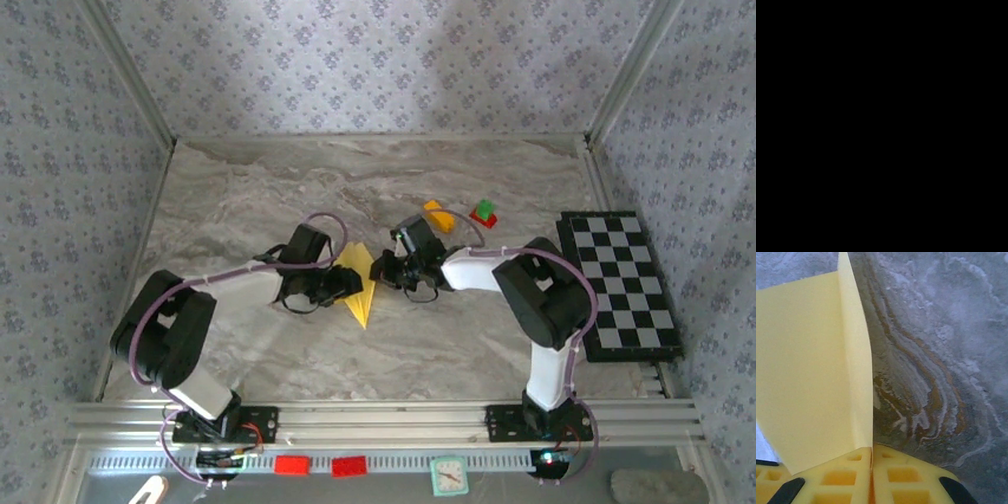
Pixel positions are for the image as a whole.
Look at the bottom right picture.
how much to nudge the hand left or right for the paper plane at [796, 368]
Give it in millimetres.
left: 39 mm
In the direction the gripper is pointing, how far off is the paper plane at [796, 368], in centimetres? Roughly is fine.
3 cm
